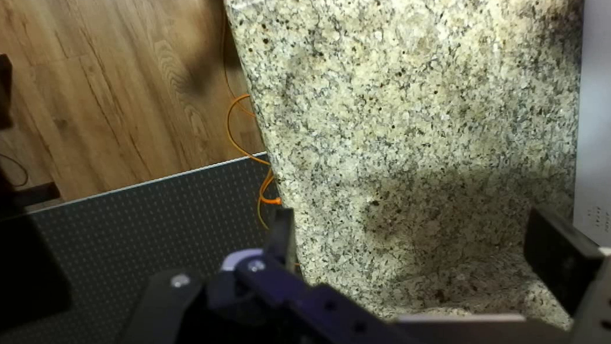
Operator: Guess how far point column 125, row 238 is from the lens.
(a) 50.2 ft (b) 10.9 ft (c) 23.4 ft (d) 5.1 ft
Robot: d
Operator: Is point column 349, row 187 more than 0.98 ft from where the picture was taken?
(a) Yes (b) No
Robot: a
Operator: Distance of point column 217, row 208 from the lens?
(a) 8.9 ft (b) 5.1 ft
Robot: b
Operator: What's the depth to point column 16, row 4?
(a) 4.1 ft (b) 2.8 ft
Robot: a
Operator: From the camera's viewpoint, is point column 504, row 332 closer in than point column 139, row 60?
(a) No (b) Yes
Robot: b
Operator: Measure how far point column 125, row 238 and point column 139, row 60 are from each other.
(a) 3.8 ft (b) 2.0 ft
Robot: b
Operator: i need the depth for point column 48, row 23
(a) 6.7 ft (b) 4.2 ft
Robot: b
